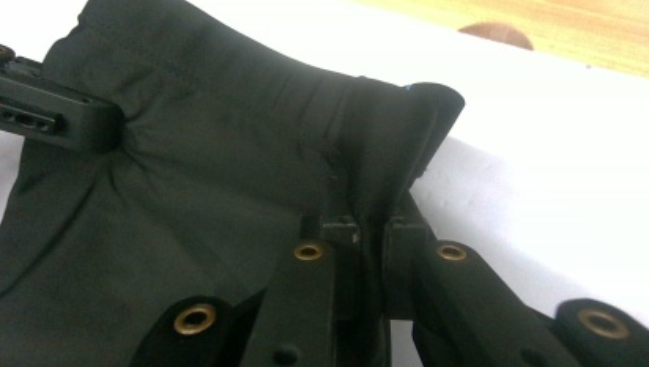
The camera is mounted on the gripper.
- the spot at column 509, row 268 distance from lens: 129 mm
- real distance the spot at column 626, row 237 to the spot at column 451, row 331: 118 mm
- pixel of the garment: column 188, row 188
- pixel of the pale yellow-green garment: not in frame
